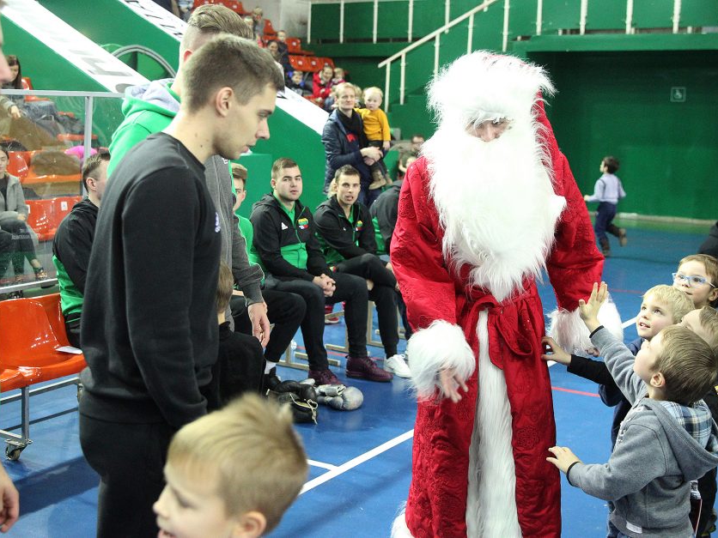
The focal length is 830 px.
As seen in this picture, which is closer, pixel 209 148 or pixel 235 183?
pixel 209 148

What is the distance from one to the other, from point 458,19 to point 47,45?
24.2ft

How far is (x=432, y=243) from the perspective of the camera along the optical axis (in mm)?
2610

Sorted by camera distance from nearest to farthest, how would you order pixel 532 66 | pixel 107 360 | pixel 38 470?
pixel 107 360 → pixel 532 66 → pixel 38 470

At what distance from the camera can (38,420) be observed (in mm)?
4097

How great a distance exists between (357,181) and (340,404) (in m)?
1.71

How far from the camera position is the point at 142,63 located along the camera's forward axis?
1103 centimetres

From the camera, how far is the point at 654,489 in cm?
224

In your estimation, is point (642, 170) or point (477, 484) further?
point (642, 170)

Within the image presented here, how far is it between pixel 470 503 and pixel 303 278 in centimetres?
288

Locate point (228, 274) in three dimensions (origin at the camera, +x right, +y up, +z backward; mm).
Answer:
(-431, -17, -2760)

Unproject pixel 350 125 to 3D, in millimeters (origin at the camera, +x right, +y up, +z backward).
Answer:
(-78, 1369, -7943)

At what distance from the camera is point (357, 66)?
16.1 metres

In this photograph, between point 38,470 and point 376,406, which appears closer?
point 38,470

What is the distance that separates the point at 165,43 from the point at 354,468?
26.8ft

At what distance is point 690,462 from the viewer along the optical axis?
2167mm

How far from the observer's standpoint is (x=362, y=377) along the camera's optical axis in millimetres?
5399

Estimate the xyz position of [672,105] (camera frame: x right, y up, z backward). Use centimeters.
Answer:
(515, 268, -1361)

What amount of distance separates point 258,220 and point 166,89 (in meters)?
3.12

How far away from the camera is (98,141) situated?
17.0 feet

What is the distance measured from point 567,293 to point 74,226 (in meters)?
2.43

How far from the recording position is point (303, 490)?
3.62 meters

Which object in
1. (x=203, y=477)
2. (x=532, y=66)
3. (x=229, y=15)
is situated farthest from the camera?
(x=532, y=66)
